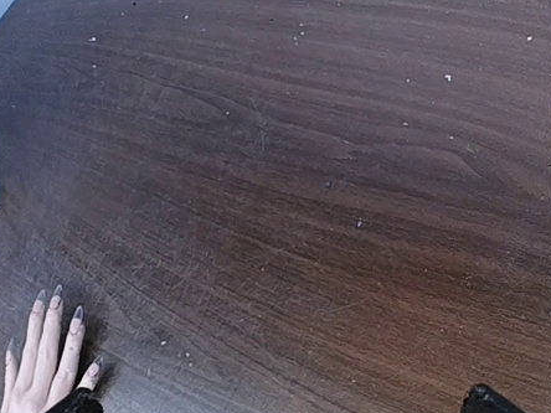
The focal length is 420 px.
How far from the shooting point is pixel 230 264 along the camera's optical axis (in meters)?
0.294

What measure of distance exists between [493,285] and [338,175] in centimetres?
13.0

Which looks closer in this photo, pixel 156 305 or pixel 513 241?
pixel 513 241

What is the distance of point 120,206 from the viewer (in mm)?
345

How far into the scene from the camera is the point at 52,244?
35.5 centimetres

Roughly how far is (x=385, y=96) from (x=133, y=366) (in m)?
0.278

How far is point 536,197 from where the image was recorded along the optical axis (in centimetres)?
24.3

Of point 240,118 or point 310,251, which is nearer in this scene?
point 310,251

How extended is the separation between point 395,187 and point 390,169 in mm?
15

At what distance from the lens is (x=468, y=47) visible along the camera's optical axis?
0.300 meters

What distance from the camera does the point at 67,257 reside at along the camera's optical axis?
344 mm

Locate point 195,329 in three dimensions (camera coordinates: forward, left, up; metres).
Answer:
(0.284, 0.056, -0.086)

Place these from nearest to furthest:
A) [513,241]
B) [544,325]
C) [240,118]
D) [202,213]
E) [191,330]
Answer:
[544,325] → [513,241] → [191,330] → [202,213] → [240,118]

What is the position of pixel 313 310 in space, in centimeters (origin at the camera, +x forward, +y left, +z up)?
(26.4, -2.4, -6.7)

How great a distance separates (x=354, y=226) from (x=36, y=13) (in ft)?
2.051

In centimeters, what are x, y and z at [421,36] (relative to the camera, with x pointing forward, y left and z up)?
(31.7, -12.2, 14.1)

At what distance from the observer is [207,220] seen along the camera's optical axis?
31.3cm

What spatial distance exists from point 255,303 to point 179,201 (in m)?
0.105

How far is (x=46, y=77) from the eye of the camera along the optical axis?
18.40 inches

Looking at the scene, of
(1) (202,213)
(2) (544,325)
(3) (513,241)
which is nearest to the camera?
(2) (544,325)

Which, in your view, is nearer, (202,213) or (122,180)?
(202,213)

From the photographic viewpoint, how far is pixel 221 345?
274 mm
